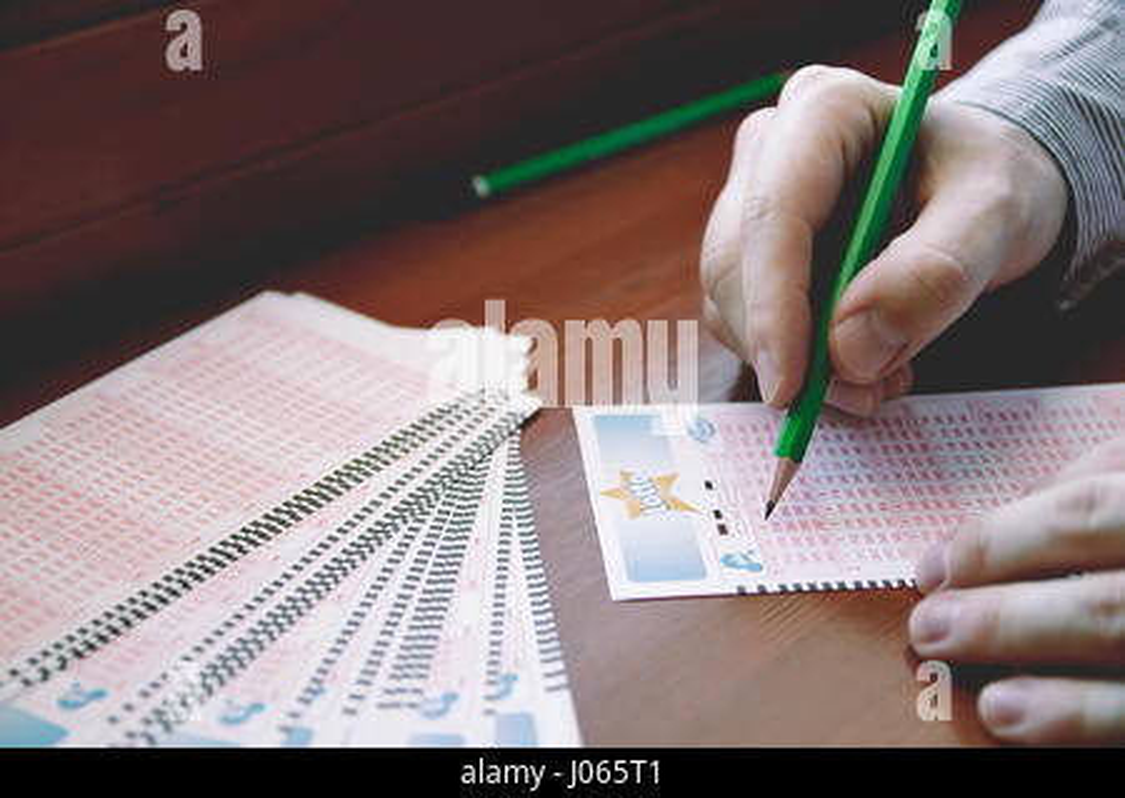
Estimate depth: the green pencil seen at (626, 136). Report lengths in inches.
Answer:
21.8 in
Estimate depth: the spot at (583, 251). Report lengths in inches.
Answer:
19.6 in
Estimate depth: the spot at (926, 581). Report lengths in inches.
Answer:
14.8 in
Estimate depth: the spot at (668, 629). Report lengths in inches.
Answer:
14.6 in
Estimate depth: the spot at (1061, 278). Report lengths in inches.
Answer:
18.0 in
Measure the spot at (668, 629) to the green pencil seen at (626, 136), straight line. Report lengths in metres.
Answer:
0.229 m
